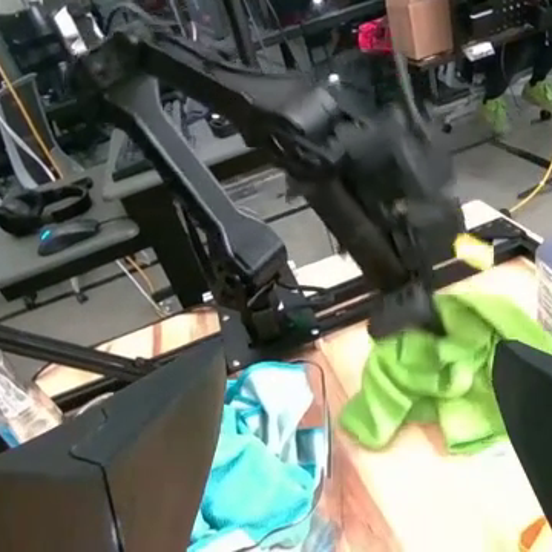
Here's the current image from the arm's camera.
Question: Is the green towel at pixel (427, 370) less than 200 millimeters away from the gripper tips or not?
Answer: Nope.

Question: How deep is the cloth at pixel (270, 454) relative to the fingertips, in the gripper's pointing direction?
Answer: 23.9 centimeters.

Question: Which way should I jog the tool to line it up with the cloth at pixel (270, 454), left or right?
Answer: Left.

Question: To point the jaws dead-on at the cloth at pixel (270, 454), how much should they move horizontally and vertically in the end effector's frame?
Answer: Left: 5.2 centimeters, down: 23.0 centimeters.

